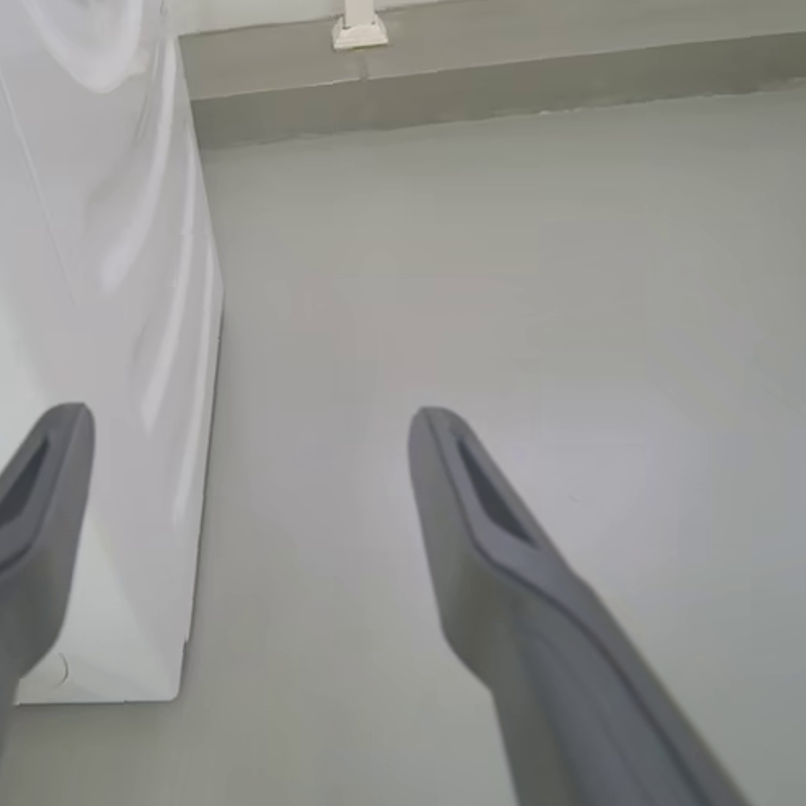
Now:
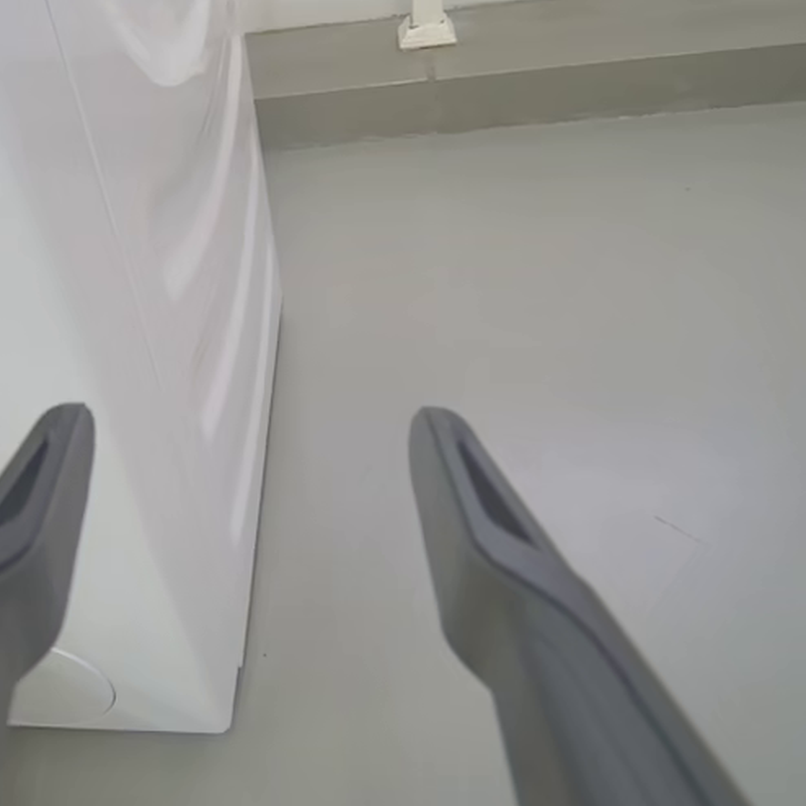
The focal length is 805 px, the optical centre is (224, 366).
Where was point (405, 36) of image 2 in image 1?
[338, 37]
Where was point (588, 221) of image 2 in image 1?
[513, 212]
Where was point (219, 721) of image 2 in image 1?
[167, 691]
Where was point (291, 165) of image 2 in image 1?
[229, 163]
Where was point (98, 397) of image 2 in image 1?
[40, 383]
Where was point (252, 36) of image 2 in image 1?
[187, 38]
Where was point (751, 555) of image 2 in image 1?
[657, 518]
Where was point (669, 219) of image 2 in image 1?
[588, 209]
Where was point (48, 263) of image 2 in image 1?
out of view
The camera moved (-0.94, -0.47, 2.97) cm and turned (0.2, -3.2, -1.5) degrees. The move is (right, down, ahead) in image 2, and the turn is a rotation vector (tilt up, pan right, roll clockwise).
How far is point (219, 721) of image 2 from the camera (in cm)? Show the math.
In image 1: (167, 691)
Lens distortion: small
With the camera's turn undone = (167, 691) rotated by (-0.2, 3.2, 1.5) degrees = (203, 692)
Parallax in y = 692 - 721 = -29 px
Pixels from centre = 692 - 366 = 326 px
Depth = (focal length × move down - pixels from centre × move ahead) / parallax = (805 × (-0.47) - 326 × 2.97) / (-29) = (-378.35 - 968.22) / (-29) = -1346.57 / (-29) = 46.4 cm
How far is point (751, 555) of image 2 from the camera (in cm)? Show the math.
In image 1: (657, 518)
Lens distortion: too large to triangulate
Depth ≈ 52.2 cm
